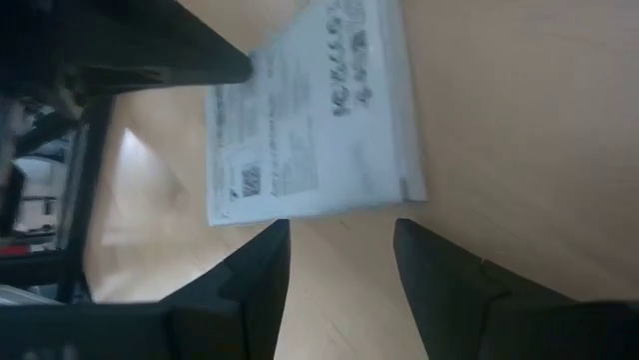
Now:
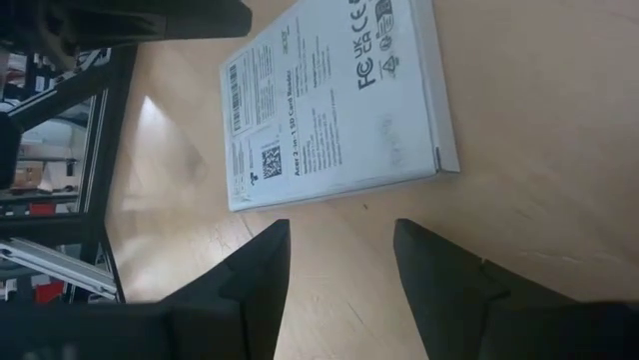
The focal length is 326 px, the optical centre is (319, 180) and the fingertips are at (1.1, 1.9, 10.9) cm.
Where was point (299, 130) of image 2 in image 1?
[278, 152]
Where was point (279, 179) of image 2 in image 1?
[257, 198]
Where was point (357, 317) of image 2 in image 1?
[338, 332]
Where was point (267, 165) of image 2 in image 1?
[246, 184]
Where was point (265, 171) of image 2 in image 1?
[244, 189]
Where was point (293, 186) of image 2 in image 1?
[270, 205]
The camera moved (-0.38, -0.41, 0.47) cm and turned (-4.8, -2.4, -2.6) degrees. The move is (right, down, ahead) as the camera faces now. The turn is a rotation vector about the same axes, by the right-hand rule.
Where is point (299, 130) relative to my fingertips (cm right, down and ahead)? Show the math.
Match in image 1: (278, 152)
Lens distortion: small
Corrected for the turn = (278, 152) rotated by (4.8, 2.4, 2.6) degrees = (293, 123)
Disparity in y = 123 - 130 = -7 px, too small to triangulate
Depth by eye ≈ 13.6 cm
Right of the camera = (x - centre x) * depth / focal length = (299 - 319) * 13.6 / 326 = -0.8 cm
Down from the camera = (y - centre y) * depth / focal length = (130 - 180) * 13.6 / 326 = -2.1 cm
Offset = (right, down, depth) - fingertips = (-0.8, -2.1, 13.6) - (1.1, 1.9, 10.9) = (-1.9, -4.0, 2.7) cm
Between the fingers? no
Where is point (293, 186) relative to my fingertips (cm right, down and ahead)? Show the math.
Match in image 1: (270, 205)
Lens distortion: small
Corrected for the turn = (270, 205) rotated by (4.8, 2.4, 2.6) degrees = (284, 176)
Disparity in y = 176 - 186 = -10 px
Pixels from centre = 176 - 180 = -4 px
Depth = (focal length * move down - pixels from centre * move ahead) / disparity = (326 * (-0.41) - (-4) * 0.47) / (-10) = (-133.66 - (-1.88)) / (-10) = -131.78 / (-10) = 13.2 cm
Right of the camera = (x - centre x) * depth / focal length = (293 - 319) * 13.2 / 326 = -1.1 cm
Down from the camera = (y - centre y) * depth / focal length = (186 - 180) * 13.2 / 326 = 0.2 cm
Offset = (right, down, depth) - fingertips = (-1.1, 0.2, 13.2) - (1.1, 1.9, 10.9) = (-2.2, -1.7, 2.3) cm
Between the fingers? no
